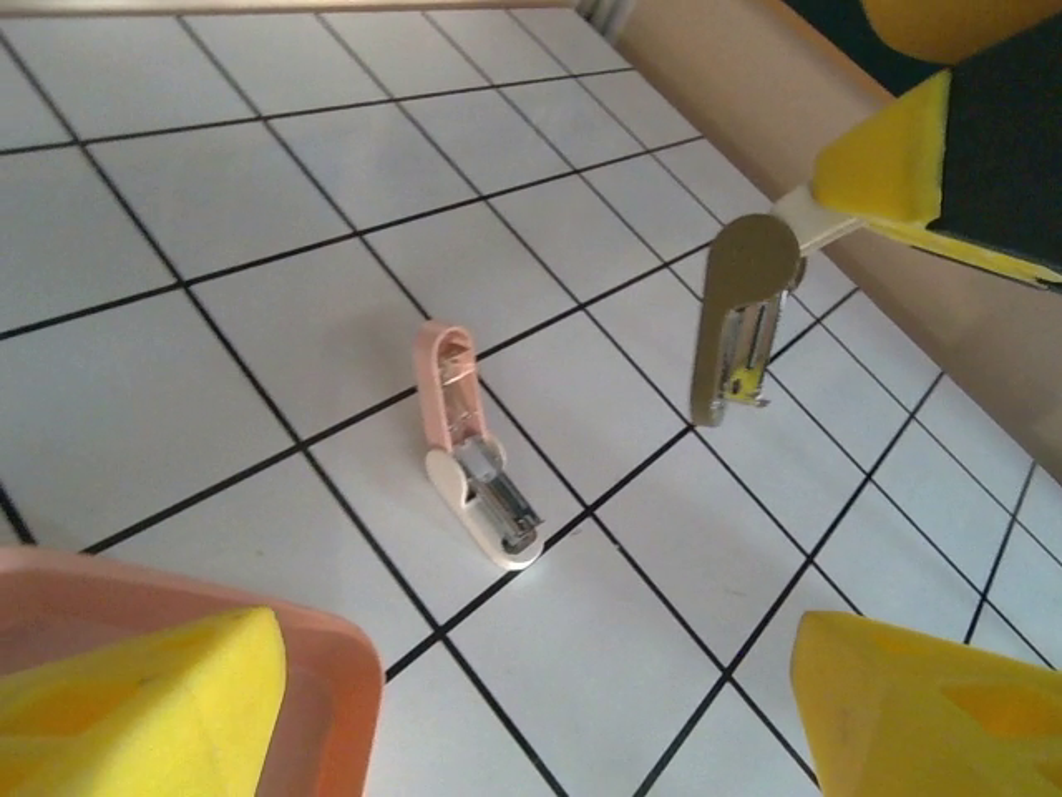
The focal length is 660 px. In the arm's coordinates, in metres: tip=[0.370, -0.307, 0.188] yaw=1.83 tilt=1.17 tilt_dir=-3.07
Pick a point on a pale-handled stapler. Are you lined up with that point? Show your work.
Pale-handled stapler: pixel (467, 455)
Going straight down, the gripper lands at: (349, 780)
Error right in the image ≈ 0.032 m
Error up in the image ≈ 0.130 m
Image right, in the arm's axes = (cos(yaw), sin(yaw)) = (cos(1.83), sin(1.83)) = (-0.256, 0.967)
Image up, in the arm's axes = (-sin(yaw), cos(yaw)) = (-0.967, -0.256)
Move = error right × image right + error up × image up = 0.032 × (-0.256, 0.967) + 0.130 × (-0.967, -0.256) = (-0.134, -0.002) m
Target = tip + move = (0.370, -0.307) + (-0.134, -0.002) = (0.236, -0.309) m
Length of the move = √((-0.134)² + (-0.002)²) = 0.134 m
Lined up (within 0.02 m)? 0.134 ≥ 0.02, so no
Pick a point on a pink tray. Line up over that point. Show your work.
Pink tray: pixel (68, 605)
Going straight down, the gripper lands at: (349, 780)
Error right in the image ≈ -0.094 m
Error up in the image ≈ 0.048 m
Image right, in the arm's axes = (cos(yaw), sin(yaw)) = (cos(1.83), sin(1.83)) = (-0.256, 0.967)
Image up, in the arm's axes = (-sin(yaw), cos(yaw)) = (-0.967, -0.256)
Move = error right × image right + error up × image up = -0.094 × (-0.256, 0.967) + 0.048 × (-0.967, -0.256) = (-0.022, -0.103) m
Target = tip + move = (0.370, -0.307) + (-0.022, -0.103) = (0.348, -0.410) m
Length of the move = √((-0.022)² + (-0.103)²) = 0.105 m
Already lined up (within 0.02 m)? 0.105 ≥ 0.02, so no
